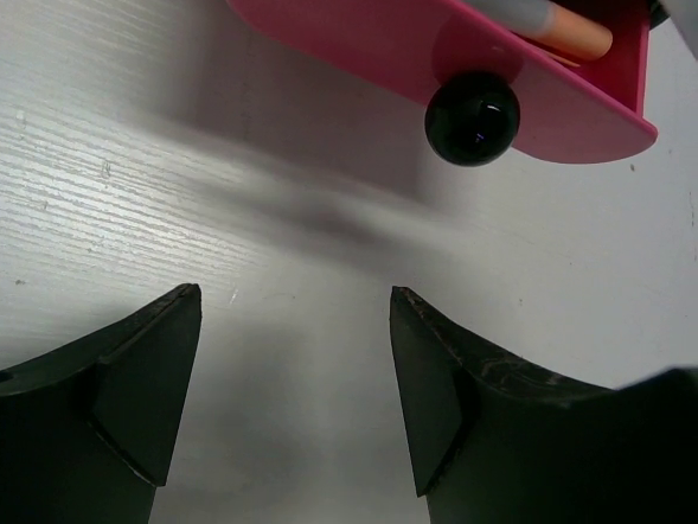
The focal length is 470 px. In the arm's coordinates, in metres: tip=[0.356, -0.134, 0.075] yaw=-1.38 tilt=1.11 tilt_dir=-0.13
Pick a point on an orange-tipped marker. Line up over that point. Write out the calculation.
Orange-tipped marker: at (562, 29)
Going straight down, the gripper lands at: (221, 298)
Gap right in the image ≈ 0.102 m
Gap up in the image ≈ 0.107 m
Image right, in the arm's axes = (cos(yaw), sin(yaw)) = (cos(-1.38), sin(-1.38)) = (0.190, -0.982)
Image up, in the arm's axes = (-sin(yaw), cos(yaw)) = (0.982, 0.190)
Move = gap right × image right + gap up × image up = 0.102 × (0.190, -0.982) + 0.107 × (0.982, 0.190) = (0.124, -0.080) m
Target = tip + move = (0.356, -0.134) + (0.124, -0.080) = (0.480, -0.214) m
Distance to move = √(0.124² + (-0.080)²) = 0.148 m
Lined up before moving (within 0.02 m)? 0.148 ≥ 0.02, so no
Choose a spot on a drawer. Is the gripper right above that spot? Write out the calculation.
Drawer: at (343, 14)
Going straight down, the gripper lands at: (221, 298)
Gap right in the image ≈ -0.002 m
Gap up in the image ≈ 0.079 m
Image right, in the arm's axes = (cos(yaw), sin(yaw)) = (cos(-1.38), sin(-1.38)) = (0.190, -0.982)
Image up, in the arm's axes = (-sin(yaw), cos(yaw)) = (0.982, 0.190)
Move = gap right × image right + gap up × image up = -0.002 × (0.190, -0.982) + 0.079 × (0.982, 0.190) = (0.077, 0.017) m
Target = tip + move = (0.356, -0.134) + (0.077, 0.017) = (0.433, -0.117) m
Distance to move = √(0.077² + 0.017²) = 0.079 m
Lined up (within 0.02 m)? 0.079 ≥ 0.02, so no
